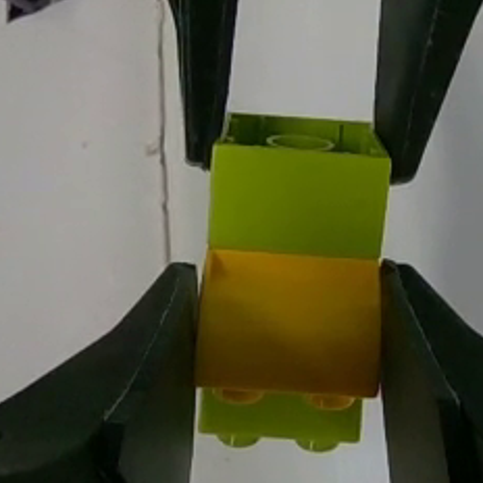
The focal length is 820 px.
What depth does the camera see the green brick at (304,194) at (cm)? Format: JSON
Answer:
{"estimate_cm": 14.4}
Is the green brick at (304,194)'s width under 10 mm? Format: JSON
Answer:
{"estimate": false}
